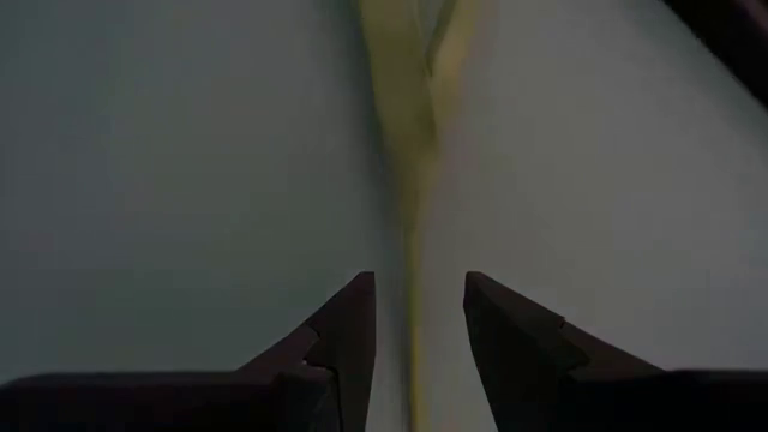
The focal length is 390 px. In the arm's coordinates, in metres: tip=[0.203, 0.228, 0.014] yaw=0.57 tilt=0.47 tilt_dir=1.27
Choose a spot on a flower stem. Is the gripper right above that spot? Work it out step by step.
Flower stem: at (414, 228)
Going straight down, the gripper lands at: (397, 275)
Offset right in the image ≈ 0.006 m
Offset up in the image ≈ 0.015 m
Image right, in the arm's axes = (cos(yaw), sin(yaw)) = (cos(0.57), sin(0.57)) = (0.842, 0.540)
Image up, in the arm's axes = (-sin(yaw), cos(yaw)) = (-0.540, 0.842)
Move = offset right · image right + offset up · image up = 0.006 · (0.842, 0.540) + 0.015 · (-0.540, 0.842) = (-0.003, 0.016) m
Goal = tip + move = (0.203, 0.228) + (-0.003, 0.016) = (0.200, 0.244) m
Length of the move = √((-0.003)² + 0.016²) = 0.016 m
Lined up (within 0.02 m)? 0.016 < 0.02, so yes
